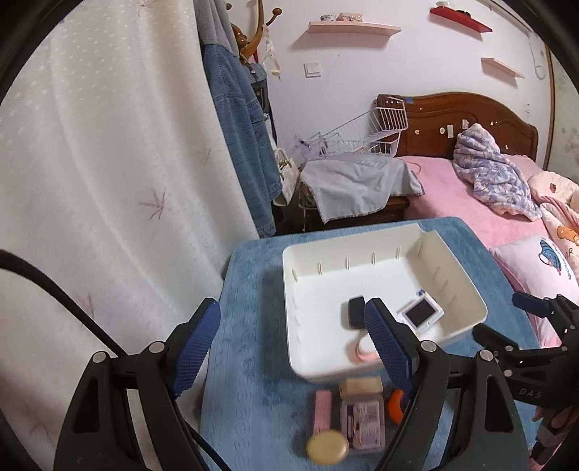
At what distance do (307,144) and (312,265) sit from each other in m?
0.752

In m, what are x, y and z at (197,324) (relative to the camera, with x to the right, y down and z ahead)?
(-0.040, 0.035, 0.084)

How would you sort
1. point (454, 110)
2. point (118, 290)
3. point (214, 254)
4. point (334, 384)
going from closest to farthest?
point (118, 290)
point (334, 384)
point (214, 254)
point (454, 110)

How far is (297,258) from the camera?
430 millimetres

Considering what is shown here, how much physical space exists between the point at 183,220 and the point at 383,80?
4.121 feet

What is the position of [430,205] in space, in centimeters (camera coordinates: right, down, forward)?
(57.6, -14.9, 77.4)

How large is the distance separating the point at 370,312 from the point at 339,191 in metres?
0.847

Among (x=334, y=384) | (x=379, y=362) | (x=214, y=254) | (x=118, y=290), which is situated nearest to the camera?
(x=118, y=290)

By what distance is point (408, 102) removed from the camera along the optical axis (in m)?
0.920

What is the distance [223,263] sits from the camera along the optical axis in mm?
603

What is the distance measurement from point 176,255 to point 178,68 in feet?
1.240

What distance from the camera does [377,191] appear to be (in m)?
0.895

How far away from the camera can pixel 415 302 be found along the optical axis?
0.338m

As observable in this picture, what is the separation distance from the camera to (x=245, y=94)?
1.961ft

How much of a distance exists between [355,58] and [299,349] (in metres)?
1.322

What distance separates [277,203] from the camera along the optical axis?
0.960 metres

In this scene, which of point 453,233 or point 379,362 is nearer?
point 379,362

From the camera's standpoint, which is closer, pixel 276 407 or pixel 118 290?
pixel 118 290

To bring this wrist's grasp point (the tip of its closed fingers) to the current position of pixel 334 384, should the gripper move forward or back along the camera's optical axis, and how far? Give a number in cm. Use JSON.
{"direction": "forward", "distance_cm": 15.6}

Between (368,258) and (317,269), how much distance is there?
0.356 ft

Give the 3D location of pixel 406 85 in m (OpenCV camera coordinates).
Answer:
(0.672, -0.906, 0.922)

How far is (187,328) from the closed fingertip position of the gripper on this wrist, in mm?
66

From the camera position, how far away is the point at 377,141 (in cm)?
104.7

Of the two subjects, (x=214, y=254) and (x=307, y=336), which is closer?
(x=307, y=336)

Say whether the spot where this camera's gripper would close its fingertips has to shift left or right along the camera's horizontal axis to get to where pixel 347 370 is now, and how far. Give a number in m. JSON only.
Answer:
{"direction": "right", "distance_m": 0.071}

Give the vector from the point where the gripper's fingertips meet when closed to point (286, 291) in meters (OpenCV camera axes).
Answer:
(-0.007, 0.042, 0.212)

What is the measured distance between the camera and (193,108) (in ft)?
1.218
